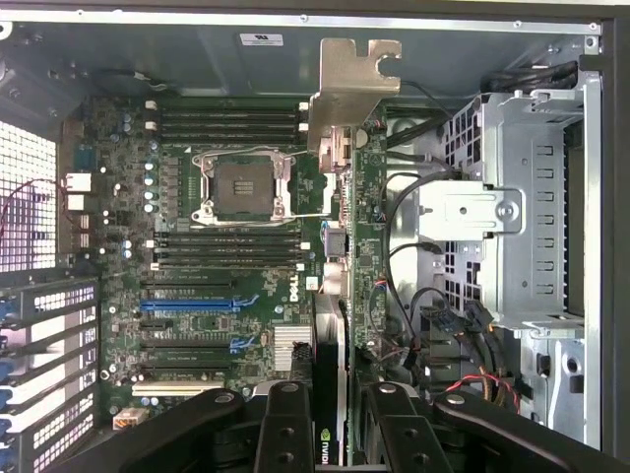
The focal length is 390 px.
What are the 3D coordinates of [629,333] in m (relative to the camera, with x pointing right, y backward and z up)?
(0.204, -0.248, -0.060)

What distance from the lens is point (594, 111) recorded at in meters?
0.253

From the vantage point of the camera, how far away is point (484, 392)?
1.008ft

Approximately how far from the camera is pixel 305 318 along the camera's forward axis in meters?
0.386

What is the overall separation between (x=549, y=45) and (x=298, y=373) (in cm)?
29.2

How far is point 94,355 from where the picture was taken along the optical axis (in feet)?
1.222

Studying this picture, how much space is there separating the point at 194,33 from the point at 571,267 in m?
0.337

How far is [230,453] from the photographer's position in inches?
3.67

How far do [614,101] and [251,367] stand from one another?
14.30 inches

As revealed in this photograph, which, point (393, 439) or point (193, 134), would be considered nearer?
point (393, 439)

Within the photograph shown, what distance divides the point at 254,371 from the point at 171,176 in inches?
8.24

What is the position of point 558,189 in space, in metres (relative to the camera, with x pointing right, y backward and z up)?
(0.200, -0.314, 0.042)

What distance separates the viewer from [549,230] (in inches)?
12.33

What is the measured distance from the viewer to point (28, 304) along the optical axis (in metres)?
0.281

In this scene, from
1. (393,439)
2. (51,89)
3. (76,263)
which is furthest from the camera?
(76,263)

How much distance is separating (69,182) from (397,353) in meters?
0.348

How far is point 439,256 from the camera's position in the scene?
404mm

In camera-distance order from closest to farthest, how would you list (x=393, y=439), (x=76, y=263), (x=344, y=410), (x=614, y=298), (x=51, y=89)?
(x=393, y=439), (x=344, y=410), (x=614, y=298), (x=51, y=89), (x=76, y=263)

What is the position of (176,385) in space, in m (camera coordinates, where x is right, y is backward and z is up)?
(-0.133, -0.374, -0.140)

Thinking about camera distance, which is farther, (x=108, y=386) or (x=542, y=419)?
(x=108, y=386)

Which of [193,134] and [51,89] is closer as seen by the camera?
[51,89]

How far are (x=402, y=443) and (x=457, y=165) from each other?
337 millimetres

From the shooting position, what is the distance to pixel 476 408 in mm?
95
